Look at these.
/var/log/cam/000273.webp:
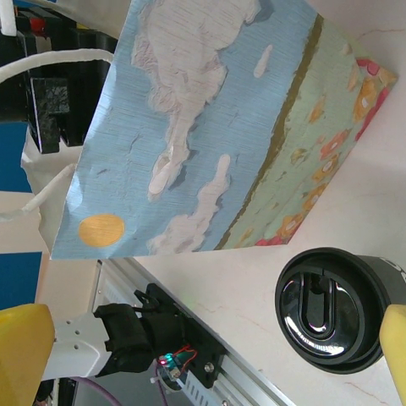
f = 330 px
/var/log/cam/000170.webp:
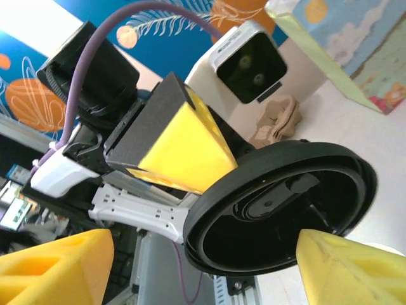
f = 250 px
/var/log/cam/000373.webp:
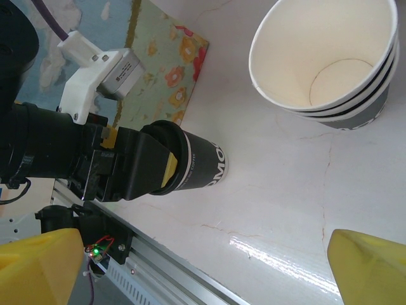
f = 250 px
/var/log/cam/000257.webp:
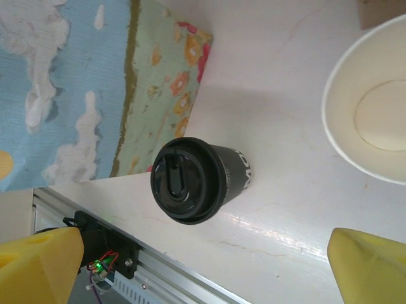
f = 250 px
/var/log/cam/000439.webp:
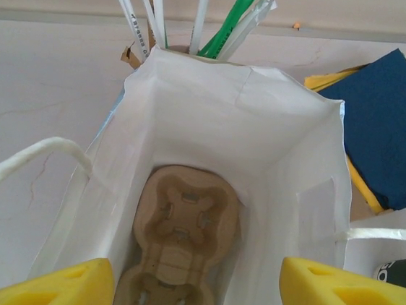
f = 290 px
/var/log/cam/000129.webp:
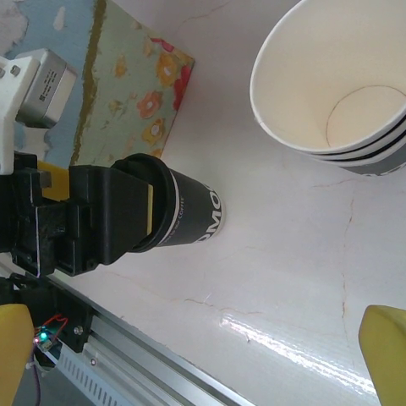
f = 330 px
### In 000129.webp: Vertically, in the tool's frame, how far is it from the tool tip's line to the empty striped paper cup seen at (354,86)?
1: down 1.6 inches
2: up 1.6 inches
2

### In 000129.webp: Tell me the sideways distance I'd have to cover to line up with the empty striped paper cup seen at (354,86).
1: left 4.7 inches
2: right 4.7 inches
2

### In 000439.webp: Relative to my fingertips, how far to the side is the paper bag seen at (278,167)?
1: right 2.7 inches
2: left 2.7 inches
1

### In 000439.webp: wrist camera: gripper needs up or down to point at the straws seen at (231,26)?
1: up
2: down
1

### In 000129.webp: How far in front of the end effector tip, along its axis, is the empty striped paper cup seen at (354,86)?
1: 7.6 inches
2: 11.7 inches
1

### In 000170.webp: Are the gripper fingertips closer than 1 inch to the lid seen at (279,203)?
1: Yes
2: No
2

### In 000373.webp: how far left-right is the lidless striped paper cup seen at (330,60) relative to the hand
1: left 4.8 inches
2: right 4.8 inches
2

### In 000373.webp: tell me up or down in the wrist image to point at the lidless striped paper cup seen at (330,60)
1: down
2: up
2

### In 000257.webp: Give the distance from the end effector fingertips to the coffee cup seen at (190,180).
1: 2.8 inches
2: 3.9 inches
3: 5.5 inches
3

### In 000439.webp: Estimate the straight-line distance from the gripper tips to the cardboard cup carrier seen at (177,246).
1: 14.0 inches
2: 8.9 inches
2

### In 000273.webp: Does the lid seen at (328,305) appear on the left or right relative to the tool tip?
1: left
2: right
2

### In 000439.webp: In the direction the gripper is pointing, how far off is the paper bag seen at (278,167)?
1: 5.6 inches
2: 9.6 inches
1

